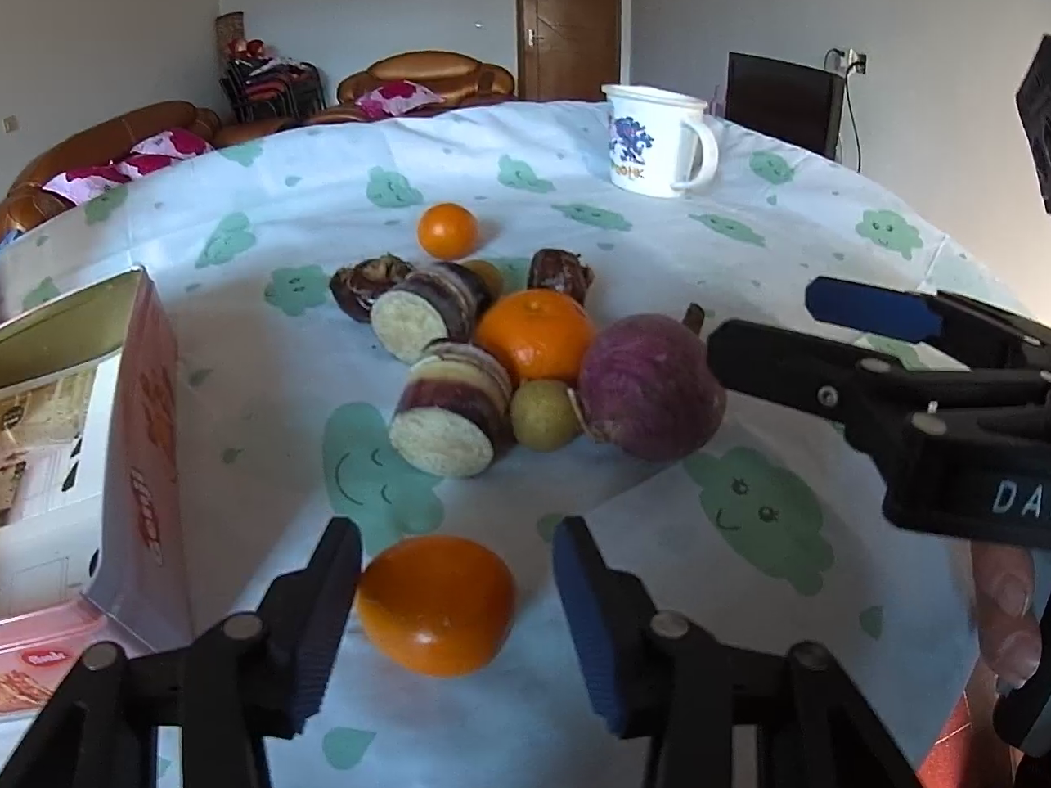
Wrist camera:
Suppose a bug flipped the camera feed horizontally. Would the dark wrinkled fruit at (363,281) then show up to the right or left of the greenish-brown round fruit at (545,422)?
Right.

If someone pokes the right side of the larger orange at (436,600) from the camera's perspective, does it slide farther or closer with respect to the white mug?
Farther.

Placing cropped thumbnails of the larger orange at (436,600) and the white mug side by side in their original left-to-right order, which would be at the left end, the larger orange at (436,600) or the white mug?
The larger orange.

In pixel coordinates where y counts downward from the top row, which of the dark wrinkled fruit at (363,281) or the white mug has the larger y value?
The dark wrinkled fruit.

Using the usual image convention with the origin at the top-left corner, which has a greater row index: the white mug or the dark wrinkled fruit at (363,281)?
The dark wrinkled fruit.

